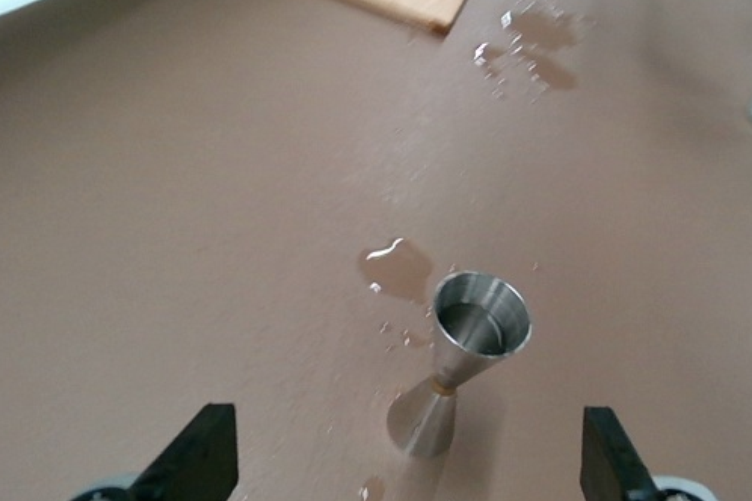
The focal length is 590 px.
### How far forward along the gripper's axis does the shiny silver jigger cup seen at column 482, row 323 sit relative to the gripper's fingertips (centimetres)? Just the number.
13.6

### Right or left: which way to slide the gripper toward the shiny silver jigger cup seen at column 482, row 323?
right

